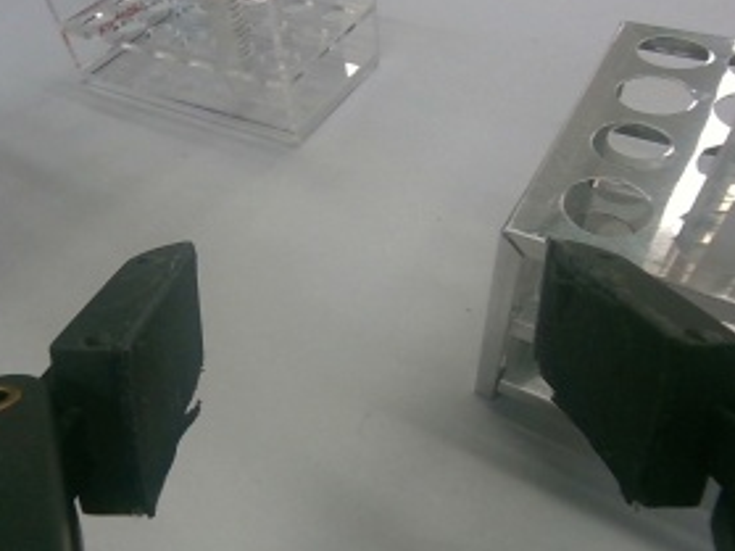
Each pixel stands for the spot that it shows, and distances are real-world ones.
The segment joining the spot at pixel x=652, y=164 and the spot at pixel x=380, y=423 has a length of 4.1 in.
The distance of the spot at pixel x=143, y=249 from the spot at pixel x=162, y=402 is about 6.7 in.
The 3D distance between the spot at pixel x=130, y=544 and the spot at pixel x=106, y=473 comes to 4.2 in.
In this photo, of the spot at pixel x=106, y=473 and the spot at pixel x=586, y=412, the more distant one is the spot at pixel x=586, y=412.
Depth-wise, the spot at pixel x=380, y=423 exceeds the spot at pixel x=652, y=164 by 1.6 in.
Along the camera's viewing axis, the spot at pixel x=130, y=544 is 6.2 in out.
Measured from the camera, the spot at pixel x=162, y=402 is 3.1 in away.
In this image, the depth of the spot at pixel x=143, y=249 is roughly 9.1 in.
